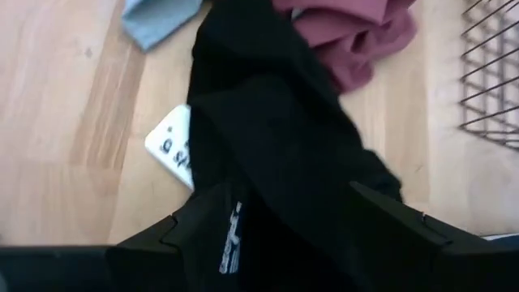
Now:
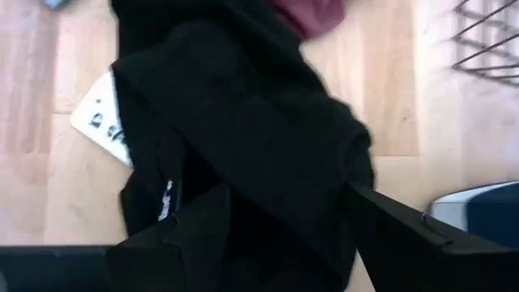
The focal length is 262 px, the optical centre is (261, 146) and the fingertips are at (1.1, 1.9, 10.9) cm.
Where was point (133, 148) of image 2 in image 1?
[198, 172]
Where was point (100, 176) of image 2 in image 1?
[163, 194]
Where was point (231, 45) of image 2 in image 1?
[288, 94]
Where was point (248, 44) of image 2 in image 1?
[301, 94]
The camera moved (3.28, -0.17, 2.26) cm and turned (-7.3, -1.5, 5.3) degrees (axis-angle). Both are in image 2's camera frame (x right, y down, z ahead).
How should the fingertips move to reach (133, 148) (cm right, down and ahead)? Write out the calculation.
In image 1: (198, 172)
Lens distortion: small
Without the rotation = (198, 172) rotated by (7.3, 1.5, -5.3) degrees = (207, 144)
Shift in x = 207 − 133 = 74 px
Pixels from centre = 207 − 261 = -54 px
Depth = (focal length × move right − pixels from centre × move ahead) ÷ shift = (262 × 3.28 − (-54) × 2.26) ÷ 74 = (859.36 − (-122.04)) ÷ 74 = 981.4 ÷ 74 = 13.3 cm
Right of the camera = (x − centre x) × depth ÷ focal length = (133 − 261) × 13.3 ÷ 262 = -6.5 cm
Down from the camera = (y − centre y) × depth ÷ focal length = (148 − 146) × 13.3 ÷ 262 = 0.1 cm
From the fingertips = (right, down, depth) − fingertips = (-6.5, 0.1, 13.3) − (1.1, 1.9, 10.9) = (-7.6, -1.8, 2.4) cm
Would the fingertips close on that exact spot? no
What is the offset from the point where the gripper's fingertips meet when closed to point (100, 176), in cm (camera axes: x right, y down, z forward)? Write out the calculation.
In image 1: (163, 194)
Lens distortion: small
Without the rotation = (163, 194) rotated by (7.3, 1.5, -5.3) degrees = (176, 168)
Shift in x = 176 − 100 = 76 px
Pixels from centre = 176 − 261 = -85 px
Depth = (focal length × move right − pixels from centre × move ahead) ÷ shift = (262 × 3.28 − (-85) × 2.26) ÷ 76 = (859.36 − (-192.1)) ÷ 76 = 1051.46 ÷ 76 = 13.8 cm
Right of the camera = (x − centre x) × depth ÷ focal length = (100 − 261) × 13.8 ÷ 262 = -8.5 cm
Down from the camera = (y − centre y) × depth ÷ focal length = (176 − 146) × 13.8 ÷ 262 = 1.6 cm
From the fingertips = (right, down, depth) − fingertips = (-8.5, 1.6, 13.8) − (1.1, 1.9, 10.9) = (-9.6, -0.3, 2.9) cm
Would the fingertips close on that exact spot? no
